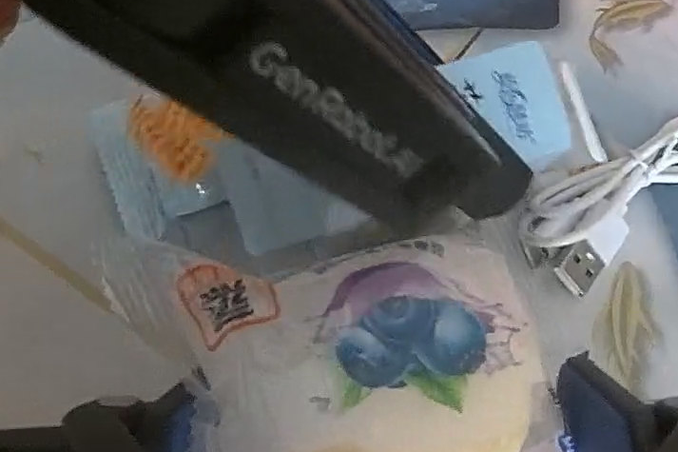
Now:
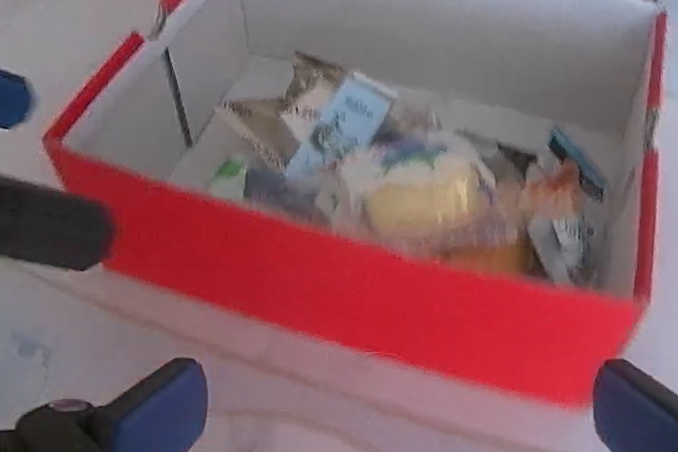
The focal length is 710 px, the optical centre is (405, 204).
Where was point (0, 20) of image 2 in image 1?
out of view
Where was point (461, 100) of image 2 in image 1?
out of view
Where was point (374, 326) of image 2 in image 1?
out of view
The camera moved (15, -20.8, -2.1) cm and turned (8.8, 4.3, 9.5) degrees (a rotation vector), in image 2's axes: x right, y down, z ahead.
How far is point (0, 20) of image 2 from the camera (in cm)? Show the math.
Same point in image 1: out of view, so can't triangulate
Estimated depth ≈ 54.2 cm
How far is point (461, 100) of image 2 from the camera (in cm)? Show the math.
Same point in image 1: out of view, so can't triangulate
Estimated depth ≈ 48.0 cm
